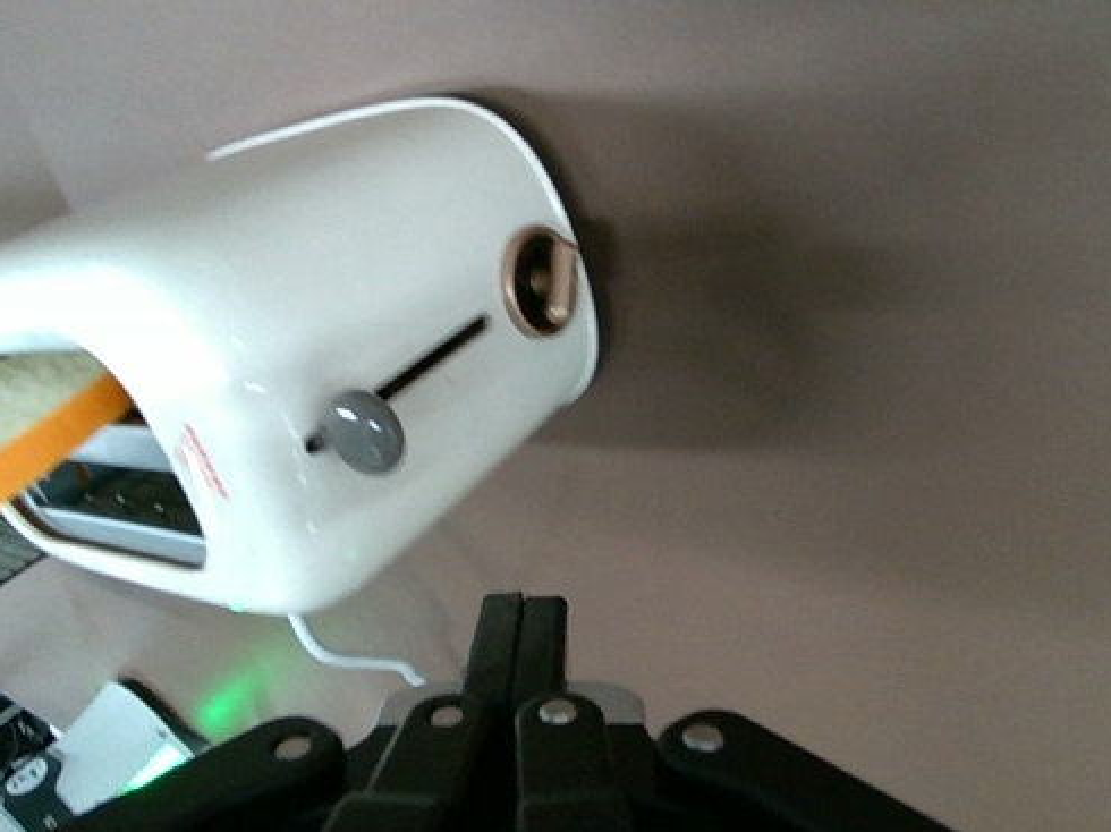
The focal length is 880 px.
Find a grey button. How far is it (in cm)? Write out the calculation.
Location: (363, 434)
Edge pixels: (332, 401), (398, 461)
Apparent span = √((398 − 332)² + (461 − 401)²) = 89 px
Real span ≈ 2.3 cm
Depth = focal length × real span / apparent span = 880 × 2.3 / 89 = 22.7 cm
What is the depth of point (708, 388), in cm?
34.1
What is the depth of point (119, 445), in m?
0.276
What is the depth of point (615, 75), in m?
0.300
